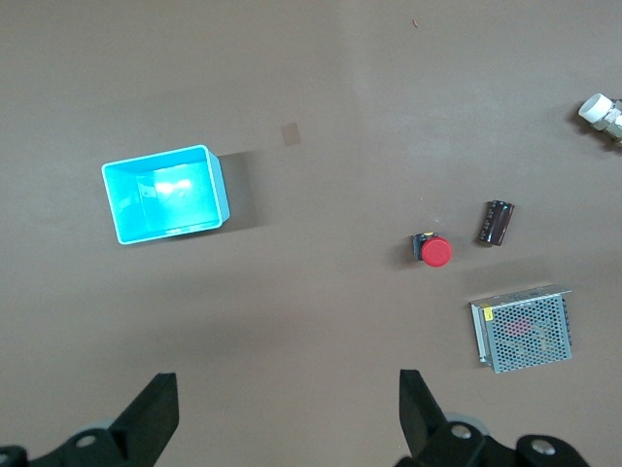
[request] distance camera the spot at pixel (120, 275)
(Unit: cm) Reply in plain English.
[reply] The spot at pixel (120, 275) is at a depth of 57.3cm.
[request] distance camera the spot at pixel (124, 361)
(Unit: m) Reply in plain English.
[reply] The range from the camera to the spot at pixel (124, 361) is 0.588m.
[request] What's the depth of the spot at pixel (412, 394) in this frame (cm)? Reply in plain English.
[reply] The spot at pixel (412, 394) appears at a camera distance of 12.9cm.
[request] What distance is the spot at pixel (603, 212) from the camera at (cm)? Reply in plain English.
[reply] The camera sees the spot at pixel (603, 212) at a depth of 53.7cm.
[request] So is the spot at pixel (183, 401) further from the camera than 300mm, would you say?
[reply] Yes
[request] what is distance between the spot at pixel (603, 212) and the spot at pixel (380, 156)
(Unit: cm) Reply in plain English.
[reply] The actual distance between the spot at pixel (603, 212) and the spot at pixel (380, 156) is close to 33.0cm.
